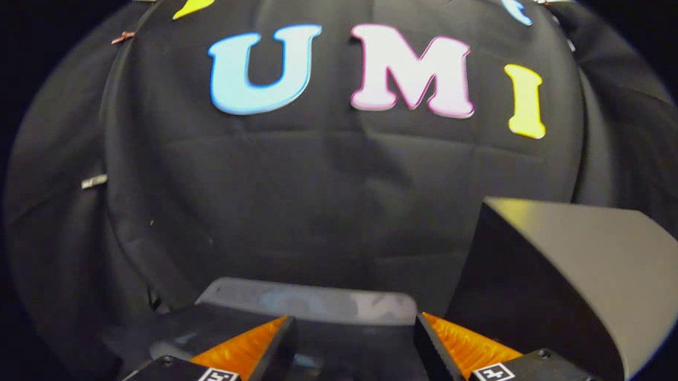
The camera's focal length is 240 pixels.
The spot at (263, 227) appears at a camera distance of 66 centimetres.
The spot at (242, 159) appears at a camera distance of 61 centimetres.
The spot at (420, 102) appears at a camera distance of 58 centimetres.
